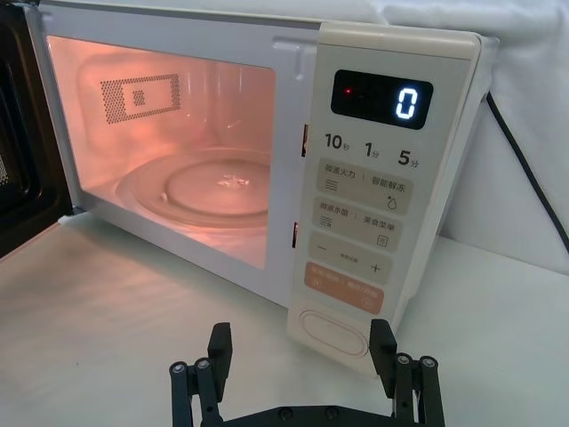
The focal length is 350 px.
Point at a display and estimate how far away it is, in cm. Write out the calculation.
Location: (396, 101)
Opposite edges: (332, 92), (428, 106)
Apparent size = √((428 − 332)² + (106 − 92)²) = 97 px
Physical size ≈ 5.2 cm
Depth = focal length × physical size ÷ apparent size = 350 × 5.2 ÷ 97 = 18.8 cm
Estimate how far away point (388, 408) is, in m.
0.27
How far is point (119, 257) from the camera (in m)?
0.41
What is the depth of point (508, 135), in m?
0.42
